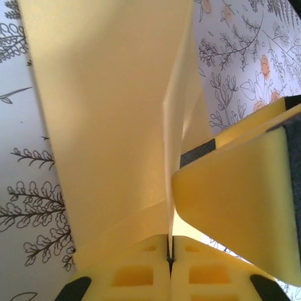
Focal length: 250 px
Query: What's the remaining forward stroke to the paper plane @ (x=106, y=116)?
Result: 1.1 in
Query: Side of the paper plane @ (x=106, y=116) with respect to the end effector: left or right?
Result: Left
